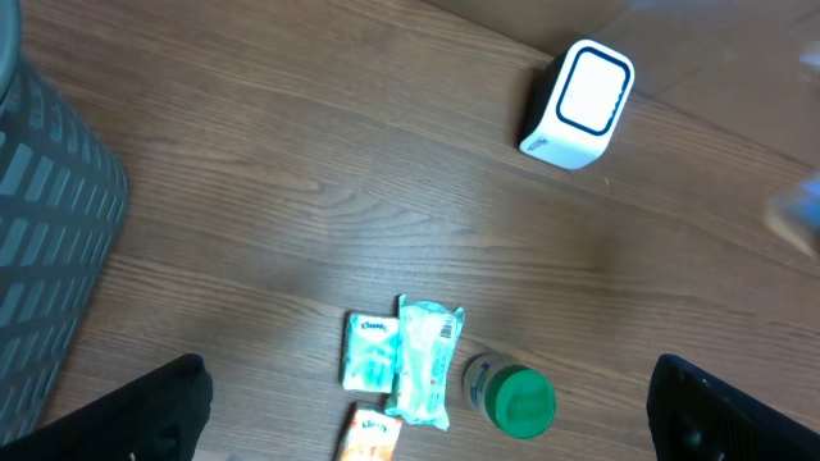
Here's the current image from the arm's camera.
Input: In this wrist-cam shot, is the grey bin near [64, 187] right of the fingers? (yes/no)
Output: no
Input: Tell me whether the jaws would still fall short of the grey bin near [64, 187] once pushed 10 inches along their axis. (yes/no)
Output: no
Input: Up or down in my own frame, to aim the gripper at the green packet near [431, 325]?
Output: down
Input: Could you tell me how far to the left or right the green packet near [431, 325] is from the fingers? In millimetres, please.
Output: 21 millimetres to the right
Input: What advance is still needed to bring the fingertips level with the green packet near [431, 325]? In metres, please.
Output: 0.284 metres
